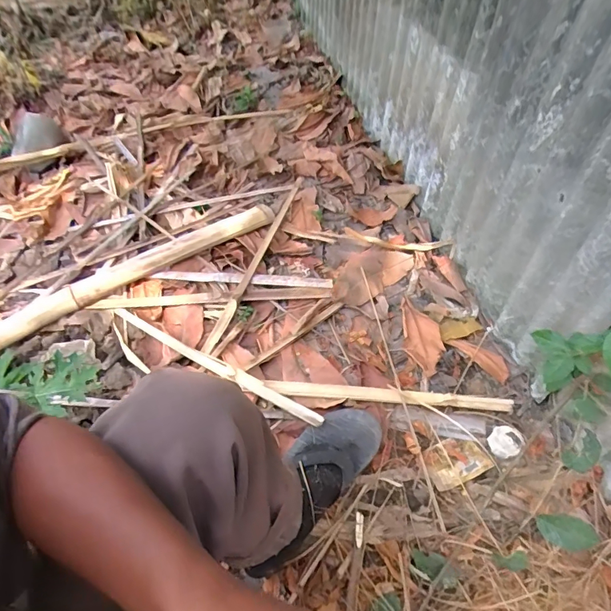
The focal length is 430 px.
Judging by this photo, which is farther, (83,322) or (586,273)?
(83,322)

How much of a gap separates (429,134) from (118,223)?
33.92 inches

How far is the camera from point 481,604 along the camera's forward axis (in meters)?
0.61

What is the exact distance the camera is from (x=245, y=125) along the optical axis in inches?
63.03

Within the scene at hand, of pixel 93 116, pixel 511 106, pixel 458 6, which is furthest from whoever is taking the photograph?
pixel 93 116

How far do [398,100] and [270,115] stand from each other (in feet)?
1.74

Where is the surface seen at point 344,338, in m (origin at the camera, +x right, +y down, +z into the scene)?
(0.088, 0.074, 0.971)

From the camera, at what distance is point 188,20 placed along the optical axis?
6.512 feet

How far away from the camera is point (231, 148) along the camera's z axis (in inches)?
56.98

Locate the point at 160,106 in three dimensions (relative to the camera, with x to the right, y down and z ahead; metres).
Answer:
(-0.552, -0.759, 1.654)

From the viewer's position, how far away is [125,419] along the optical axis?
34.7cm

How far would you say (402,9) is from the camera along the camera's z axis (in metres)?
1.12

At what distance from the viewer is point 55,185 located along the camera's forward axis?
4.262ft

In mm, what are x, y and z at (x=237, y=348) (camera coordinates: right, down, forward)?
(-148, 93, 939)

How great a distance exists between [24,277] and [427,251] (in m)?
1.01

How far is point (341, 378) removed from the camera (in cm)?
86.6

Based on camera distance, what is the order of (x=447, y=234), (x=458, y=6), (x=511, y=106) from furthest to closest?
1. (x=447, y=234)
2. (x=458, y=6)
3. (x=511, y=106)

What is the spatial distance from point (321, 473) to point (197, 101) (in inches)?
57.87

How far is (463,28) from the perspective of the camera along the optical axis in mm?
886

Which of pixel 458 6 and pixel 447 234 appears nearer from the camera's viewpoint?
pixel 458 6

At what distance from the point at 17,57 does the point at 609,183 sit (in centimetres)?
186.7

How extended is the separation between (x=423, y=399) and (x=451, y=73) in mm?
714
